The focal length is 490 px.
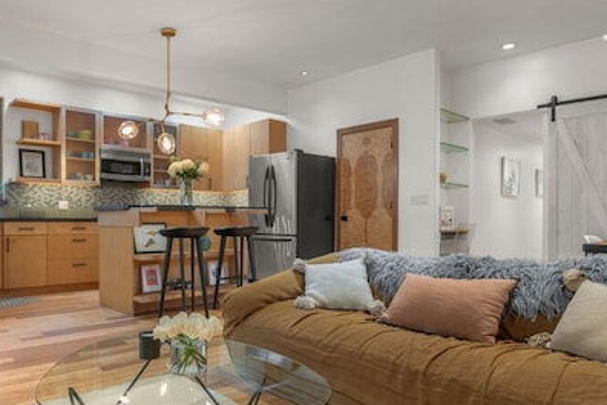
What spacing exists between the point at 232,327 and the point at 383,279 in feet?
3.00

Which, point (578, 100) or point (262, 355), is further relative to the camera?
point (578, 100)

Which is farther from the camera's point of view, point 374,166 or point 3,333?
point 374,166

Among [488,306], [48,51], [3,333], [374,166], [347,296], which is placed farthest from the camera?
[374,166]

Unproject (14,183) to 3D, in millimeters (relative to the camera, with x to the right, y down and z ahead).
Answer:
(-3709, -247, 5980)

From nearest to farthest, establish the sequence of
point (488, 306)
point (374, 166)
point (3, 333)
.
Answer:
point (488, 306)
point (3, 333)
point (374, 166)

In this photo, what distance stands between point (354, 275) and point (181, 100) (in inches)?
219

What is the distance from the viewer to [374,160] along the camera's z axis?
5882 millimetres

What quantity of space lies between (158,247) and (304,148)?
2.82 metres

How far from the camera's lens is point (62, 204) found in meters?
6.41

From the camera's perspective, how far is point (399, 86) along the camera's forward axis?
572cm

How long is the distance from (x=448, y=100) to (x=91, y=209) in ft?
16.1

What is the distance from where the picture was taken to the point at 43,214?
20.4 feet

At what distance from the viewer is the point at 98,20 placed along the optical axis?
4511 millimetres

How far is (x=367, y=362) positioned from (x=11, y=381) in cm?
199

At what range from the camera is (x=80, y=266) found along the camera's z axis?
6073mm

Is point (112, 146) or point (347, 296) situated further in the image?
point (112, 146)

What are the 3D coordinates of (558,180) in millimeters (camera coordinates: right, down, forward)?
(2594, -207, 5314)

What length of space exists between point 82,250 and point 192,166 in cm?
242

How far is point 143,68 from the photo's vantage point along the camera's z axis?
17.7 feet

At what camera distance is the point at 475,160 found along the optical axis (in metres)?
6.25

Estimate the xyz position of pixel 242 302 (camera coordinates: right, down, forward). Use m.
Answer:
(-0.35, 0.58, 2.74)

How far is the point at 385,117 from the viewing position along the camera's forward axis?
19.1 ft
